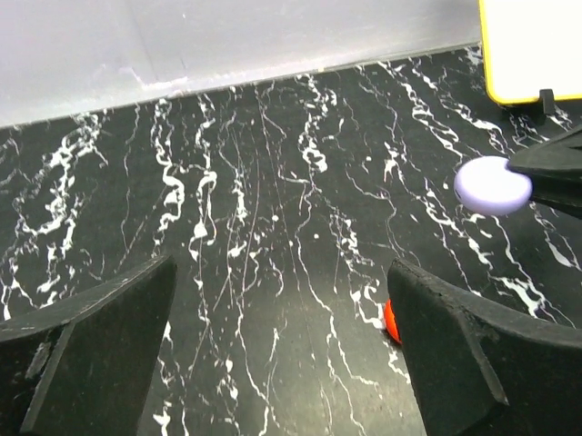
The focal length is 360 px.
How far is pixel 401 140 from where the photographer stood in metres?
0.435

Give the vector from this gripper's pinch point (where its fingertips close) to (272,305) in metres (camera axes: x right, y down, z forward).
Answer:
(-0.009, 0.058, 0.171)

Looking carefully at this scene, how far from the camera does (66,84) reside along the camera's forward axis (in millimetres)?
511

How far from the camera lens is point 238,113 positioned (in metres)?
0.490

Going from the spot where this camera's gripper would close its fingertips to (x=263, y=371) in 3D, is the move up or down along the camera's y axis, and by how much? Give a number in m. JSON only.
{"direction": "down", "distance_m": 0.103}

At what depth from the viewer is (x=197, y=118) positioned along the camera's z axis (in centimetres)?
49.0

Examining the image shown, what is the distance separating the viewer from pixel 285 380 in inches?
11.11

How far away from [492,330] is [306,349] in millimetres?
236

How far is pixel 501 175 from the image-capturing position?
0.823ft

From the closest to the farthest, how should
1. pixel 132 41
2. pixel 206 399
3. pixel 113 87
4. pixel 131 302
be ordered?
pixel 131 302
pixel 206 399
pixel 132 41
pixel 113 87

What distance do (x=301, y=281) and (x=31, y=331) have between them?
0.272 metres

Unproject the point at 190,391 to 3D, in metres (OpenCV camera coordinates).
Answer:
(-0.075, 0.137, 0.282)

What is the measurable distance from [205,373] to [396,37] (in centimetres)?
54.4

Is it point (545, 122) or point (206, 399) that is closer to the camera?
point (206, 399)

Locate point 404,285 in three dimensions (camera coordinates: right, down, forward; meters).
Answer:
(0.043, 0.024, 0.129)

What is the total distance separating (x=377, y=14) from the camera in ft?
1.721

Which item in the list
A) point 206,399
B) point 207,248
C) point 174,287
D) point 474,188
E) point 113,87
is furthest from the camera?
point 113,87

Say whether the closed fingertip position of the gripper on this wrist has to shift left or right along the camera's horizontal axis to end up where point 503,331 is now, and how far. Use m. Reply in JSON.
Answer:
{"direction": "right", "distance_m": 0.048}

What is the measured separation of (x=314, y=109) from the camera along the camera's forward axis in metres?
0.484

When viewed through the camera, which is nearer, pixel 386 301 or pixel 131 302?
pixel 131 302

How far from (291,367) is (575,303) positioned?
24.8 centimetres

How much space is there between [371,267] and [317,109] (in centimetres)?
24.7

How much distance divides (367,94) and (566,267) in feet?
1.023

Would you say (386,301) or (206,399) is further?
(386,301)

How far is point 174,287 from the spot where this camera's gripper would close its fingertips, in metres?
0.046

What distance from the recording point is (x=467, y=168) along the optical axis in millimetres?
261

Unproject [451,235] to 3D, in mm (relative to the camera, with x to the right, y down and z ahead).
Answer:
(165, 15, 350)
